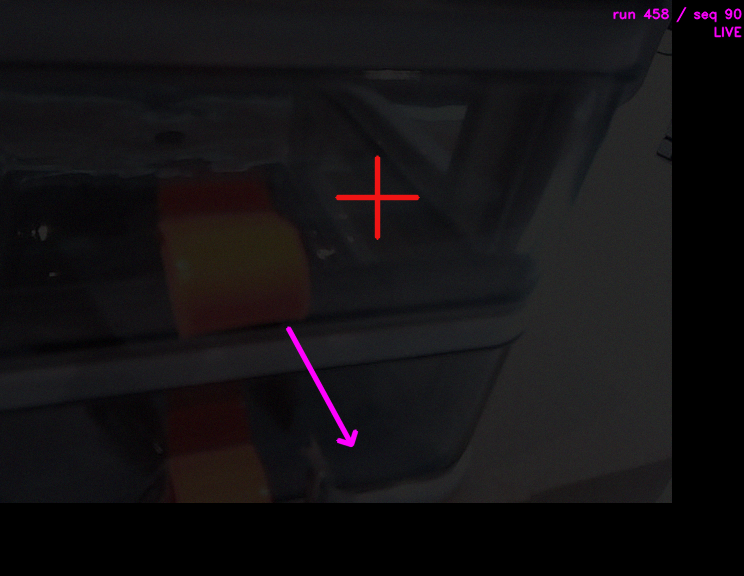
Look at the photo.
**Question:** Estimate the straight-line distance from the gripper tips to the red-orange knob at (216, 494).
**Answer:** About 0.2 inches

